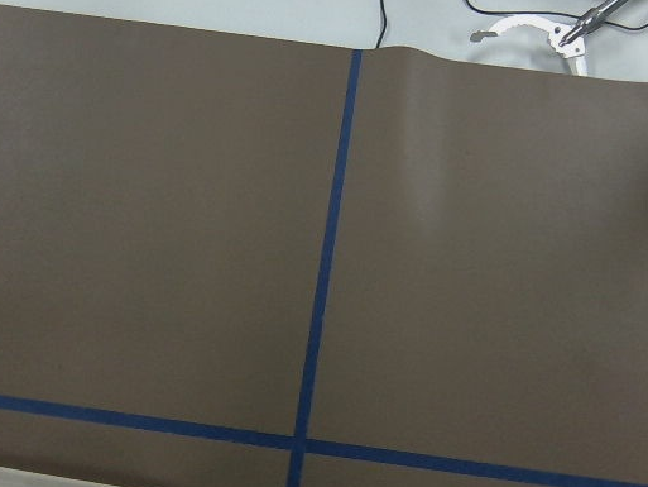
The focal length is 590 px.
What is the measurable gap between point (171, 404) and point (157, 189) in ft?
0.620

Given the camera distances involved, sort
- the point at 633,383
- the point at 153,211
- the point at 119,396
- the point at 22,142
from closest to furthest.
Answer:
the point at 633,383, the point at 119,396, the point at 153,211, the point at 22,142

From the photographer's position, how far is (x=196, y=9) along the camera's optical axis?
0.739 m

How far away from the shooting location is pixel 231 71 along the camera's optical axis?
1.875 feet

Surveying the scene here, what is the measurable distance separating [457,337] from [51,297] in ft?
1.096

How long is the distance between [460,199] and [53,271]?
13.80 inches

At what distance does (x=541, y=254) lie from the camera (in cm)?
47.0

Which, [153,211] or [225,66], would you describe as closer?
[153,211]

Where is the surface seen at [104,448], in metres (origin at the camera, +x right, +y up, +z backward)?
(-0.163, -0.152, -0.445)

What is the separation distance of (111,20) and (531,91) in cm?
42.7

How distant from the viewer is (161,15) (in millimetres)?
742

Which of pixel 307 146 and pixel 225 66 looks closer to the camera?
pixel 307 146

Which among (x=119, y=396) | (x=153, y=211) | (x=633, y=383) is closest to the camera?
(x=633, y=383)

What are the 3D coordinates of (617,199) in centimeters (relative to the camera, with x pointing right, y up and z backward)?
(24.5, 3.7, -48.2)

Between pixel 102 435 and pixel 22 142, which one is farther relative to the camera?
pixel 22 142

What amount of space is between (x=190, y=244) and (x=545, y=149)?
1.044 ft

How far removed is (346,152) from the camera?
525mm

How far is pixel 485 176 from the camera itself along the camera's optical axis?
50.2 centimetres

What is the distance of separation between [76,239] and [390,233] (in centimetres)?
27.1

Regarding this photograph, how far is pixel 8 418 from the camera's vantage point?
0.462 metres

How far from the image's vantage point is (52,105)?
57.6 centimetres

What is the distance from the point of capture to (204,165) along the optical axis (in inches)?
21.02

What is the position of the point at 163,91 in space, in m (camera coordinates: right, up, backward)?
(-0.154, 0.146, -0.570)
